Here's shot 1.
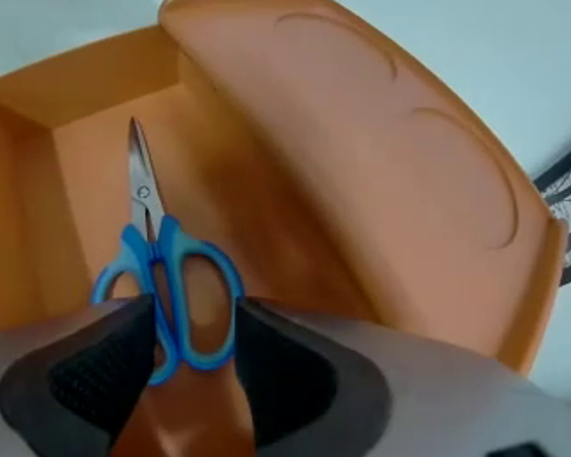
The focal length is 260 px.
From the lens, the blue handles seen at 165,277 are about 129 mm away.
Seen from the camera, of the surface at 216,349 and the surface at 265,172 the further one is the surface at 265,172.
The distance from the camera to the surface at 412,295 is 110 mm.
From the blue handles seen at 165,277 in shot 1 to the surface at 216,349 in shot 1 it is 45 mm.
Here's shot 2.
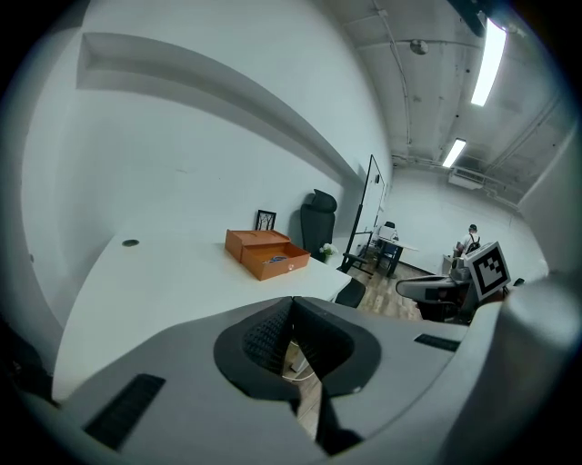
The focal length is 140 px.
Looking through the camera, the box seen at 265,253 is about 585 mm away.
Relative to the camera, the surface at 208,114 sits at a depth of 469 mm.
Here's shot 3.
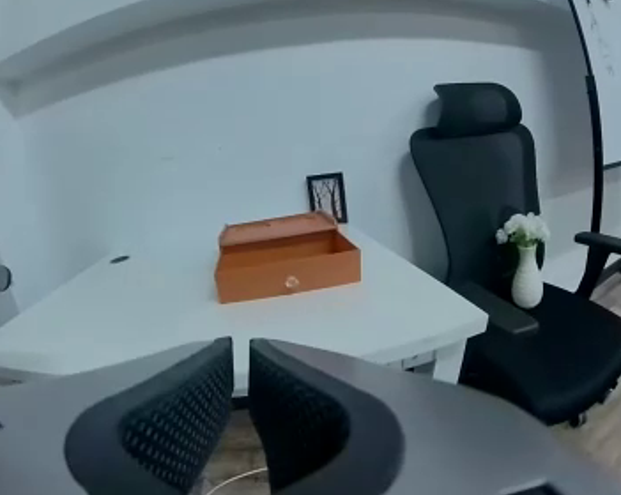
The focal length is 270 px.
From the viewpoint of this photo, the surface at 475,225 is 885 mm away.
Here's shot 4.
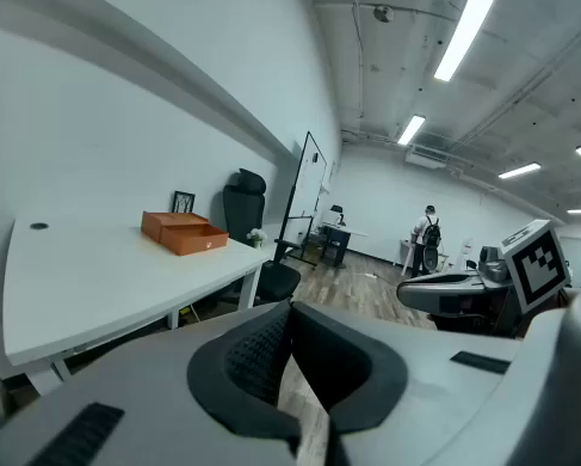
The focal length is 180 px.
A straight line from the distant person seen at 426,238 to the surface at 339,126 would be 3487 mm long.
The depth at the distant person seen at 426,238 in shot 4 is 3562 mm.
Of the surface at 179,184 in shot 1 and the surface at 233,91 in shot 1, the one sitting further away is the surface at 179,184 in shot 1.
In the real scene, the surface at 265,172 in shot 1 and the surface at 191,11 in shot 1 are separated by 120 mm, point to point.
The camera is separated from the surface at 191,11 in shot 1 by 126 mm.
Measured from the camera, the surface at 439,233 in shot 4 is 3470 mm away.
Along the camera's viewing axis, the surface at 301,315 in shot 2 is 87 mm out.
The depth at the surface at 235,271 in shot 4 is 561 mm.
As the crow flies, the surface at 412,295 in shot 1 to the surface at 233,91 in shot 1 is 120 mm.
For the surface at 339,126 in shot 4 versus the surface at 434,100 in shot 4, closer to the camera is the surface at 434,100 in shot 4.
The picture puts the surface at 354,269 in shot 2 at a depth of 2861 mm.
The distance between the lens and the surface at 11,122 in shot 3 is 512 mm.
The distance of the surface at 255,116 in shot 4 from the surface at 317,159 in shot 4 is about 1440 mm.
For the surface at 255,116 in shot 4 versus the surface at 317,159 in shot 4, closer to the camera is the surface at 255,116 in shot 4.
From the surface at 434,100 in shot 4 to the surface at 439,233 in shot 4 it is 2827 mm.
